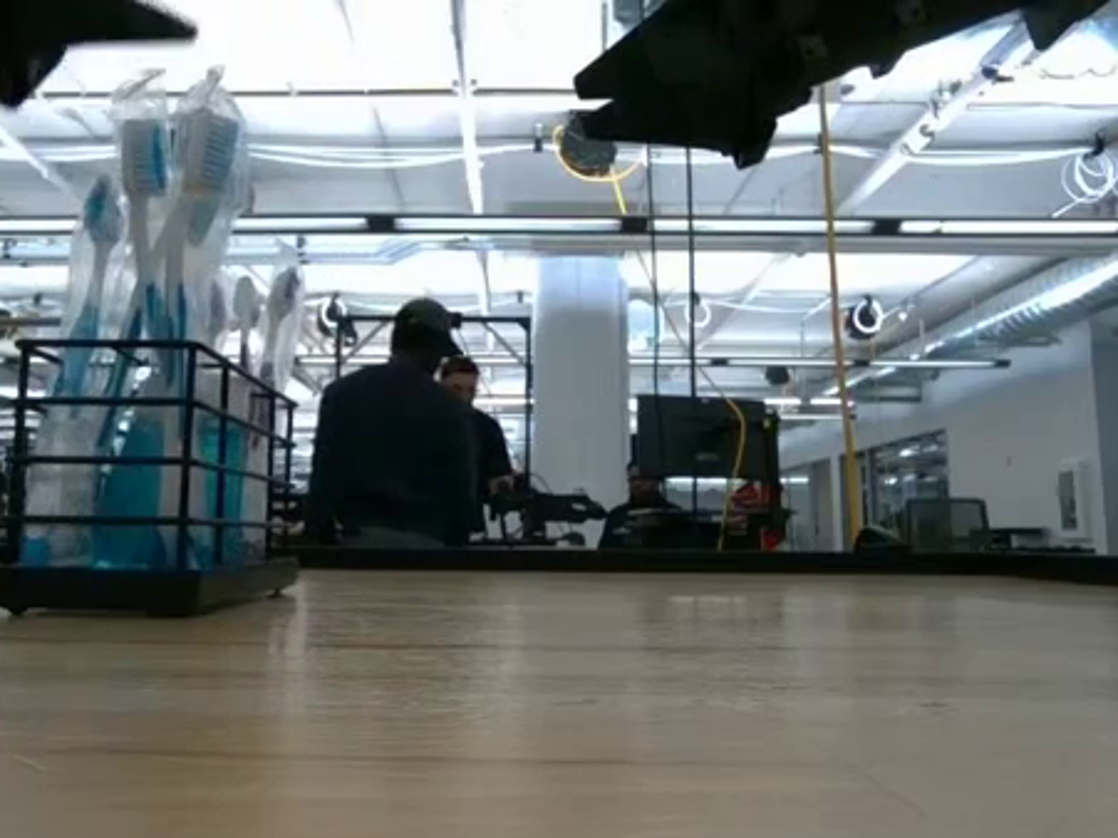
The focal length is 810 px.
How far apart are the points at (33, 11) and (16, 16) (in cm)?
0.7
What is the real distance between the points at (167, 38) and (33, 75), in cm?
8.6
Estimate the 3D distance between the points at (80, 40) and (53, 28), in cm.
1.1
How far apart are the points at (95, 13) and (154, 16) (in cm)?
2.5
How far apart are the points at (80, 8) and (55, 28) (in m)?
0.01
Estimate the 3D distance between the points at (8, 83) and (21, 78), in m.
0.03
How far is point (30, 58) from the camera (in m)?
0.37
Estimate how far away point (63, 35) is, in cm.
36.3
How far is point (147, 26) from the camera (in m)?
0.36
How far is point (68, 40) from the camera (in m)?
0.36
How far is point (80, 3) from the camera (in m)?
0.36
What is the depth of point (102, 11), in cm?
36.4
